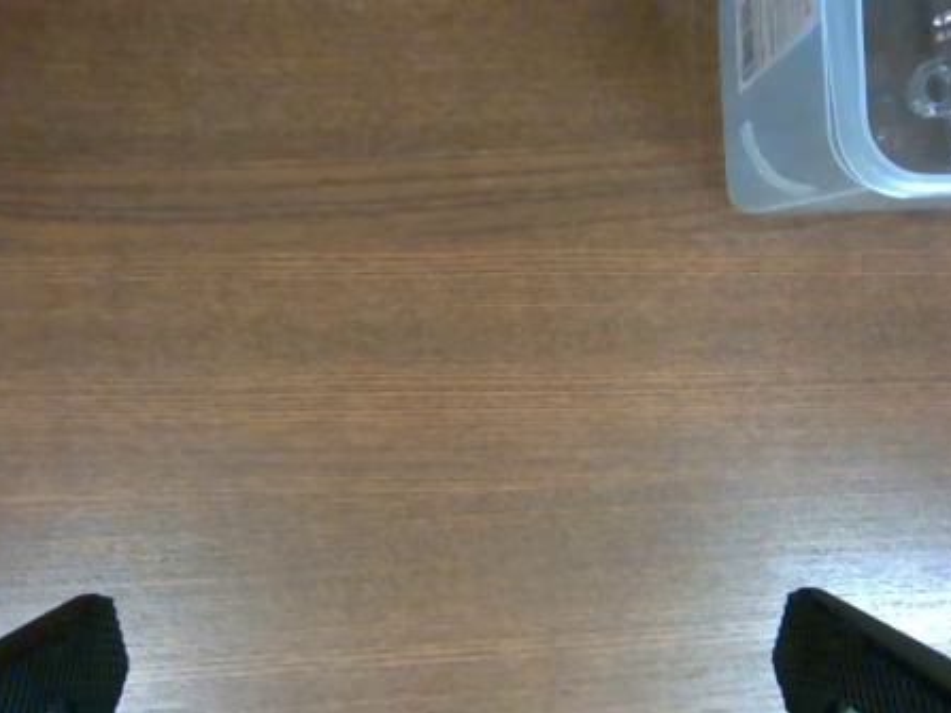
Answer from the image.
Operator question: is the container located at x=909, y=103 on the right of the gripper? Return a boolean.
true
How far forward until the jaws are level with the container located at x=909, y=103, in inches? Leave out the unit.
8.8
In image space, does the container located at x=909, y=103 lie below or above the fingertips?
above
